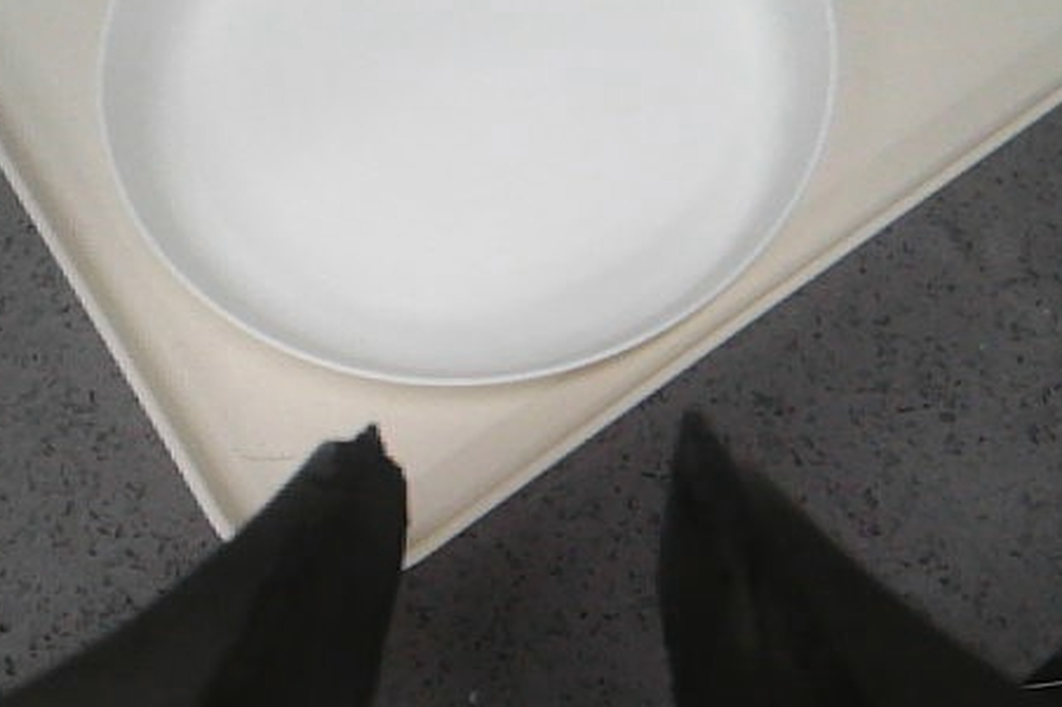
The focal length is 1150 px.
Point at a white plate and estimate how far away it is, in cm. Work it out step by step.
Pixel: (468, 66)
Edge pixels: (102, 72), (832, 72)
Apparent size = 832 - 102 = 730 px
Actual size ~ 18.4 cm
Depth = focal length * actual size / apparent size = 1150 * 18.4 / 730 = 29.0 cm
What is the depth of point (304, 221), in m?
0.292
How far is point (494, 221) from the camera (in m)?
0.290
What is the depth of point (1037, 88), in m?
0.304
